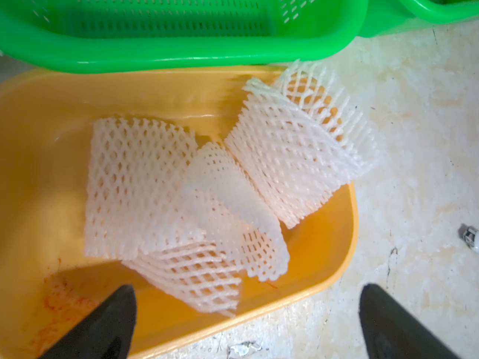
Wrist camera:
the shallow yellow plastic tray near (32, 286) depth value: 16.0 centimetres
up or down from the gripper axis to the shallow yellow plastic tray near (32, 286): down
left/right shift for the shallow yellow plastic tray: left: 13.8 centimetres
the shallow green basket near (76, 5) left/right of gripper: left
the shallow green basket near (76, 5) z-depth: 20.6 centimetres
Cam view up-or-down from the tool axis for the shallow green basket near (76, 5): up
